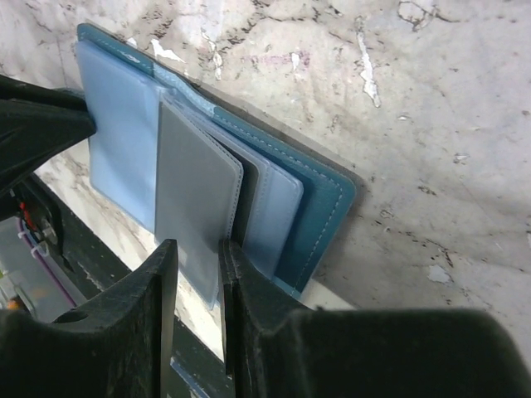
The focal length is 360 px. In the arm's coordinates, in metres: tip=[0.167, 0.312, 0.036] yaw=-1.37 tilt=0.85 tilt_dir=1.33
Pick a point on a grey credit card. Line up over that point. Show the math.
Grey credit card: at (197, 191)
Where the gripper would land: (217, 234)
Gap right in the image: about -0.014 m
Gap up in the image: about 0.015 m
Image right, in the arm's axes = (cos(yaw), sin(yaw)) = (cos(-1.37), sin(-1.37)) = (0.199, -0.980)
Image up, in the arm's axes = (-sin(yaw), cos(yaw)) = (0.980, 0.199)
Move = gap right * image right + gap up * image up = -0.014 * (0.199, -0.980) + 0.015 * (0.980, 0.199) = (0.012, 0.017) m
Target = tip + move = (0.167, 0.312) + (0.012, 0.017) = (0.179, 0.329) m
Length of the move = sqrt(0.012^2 + 0.017^2) = 0.021 m
Lined up to begin with (within 0.02 m)? 0.021 >= 0.02, so no
